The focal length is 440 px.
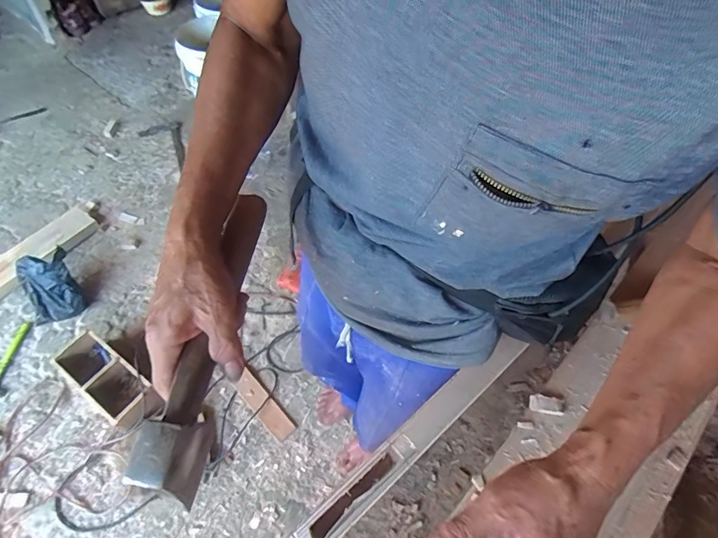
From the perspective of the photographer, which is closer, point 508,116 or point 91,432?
point 508,116

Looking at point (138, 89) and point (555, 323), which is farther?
point (138, 89)

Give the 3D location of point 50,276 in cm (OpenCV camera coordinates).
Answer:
(-91.2, 2.3, 129.0)

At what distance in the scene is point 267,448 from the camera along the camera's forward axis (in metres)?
1.165

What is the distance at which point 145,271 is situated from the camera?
4.852 feet

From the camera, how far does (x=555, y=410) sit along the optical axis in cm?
53.6

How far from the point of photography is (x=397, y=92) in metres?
0.245

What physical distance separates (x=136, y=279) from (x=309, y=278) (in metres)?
1.056

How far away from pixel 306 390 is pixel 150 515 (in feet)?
1.567

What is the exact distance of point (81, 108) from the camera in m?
2.034

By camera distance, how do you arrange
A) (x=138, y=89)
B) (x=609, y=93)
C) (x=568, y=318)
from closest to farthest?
(x=609, y=93), (x=568, y=318), (x=138, y=89)

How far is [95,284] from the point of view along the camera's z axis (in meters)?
1.451

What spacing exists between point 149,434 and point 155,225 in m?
1.419

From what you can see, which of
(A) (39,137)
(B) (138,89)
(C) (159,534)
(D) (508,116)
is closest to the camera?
(D) (508,116)

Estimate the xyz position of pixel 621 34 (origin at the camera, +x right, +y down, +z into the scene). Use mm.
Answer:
(105, -93, 174)

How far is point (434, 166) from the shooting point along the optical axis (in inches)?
10.56

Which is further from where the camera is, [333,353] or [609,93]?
[333,353]

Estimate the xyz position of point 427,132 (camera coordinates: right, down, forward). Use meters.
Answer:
(0.040, -0.079, 0.252)

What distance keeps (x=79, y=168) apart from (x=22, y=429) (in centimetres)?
105.2

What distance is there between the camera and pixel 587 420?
1.054 ft

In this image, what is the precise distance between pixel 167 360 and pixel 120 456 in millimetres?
999

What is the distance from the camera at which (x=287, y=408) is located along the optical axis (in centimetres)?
123.2

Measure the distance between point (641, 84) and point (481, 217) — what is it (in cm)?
11.0
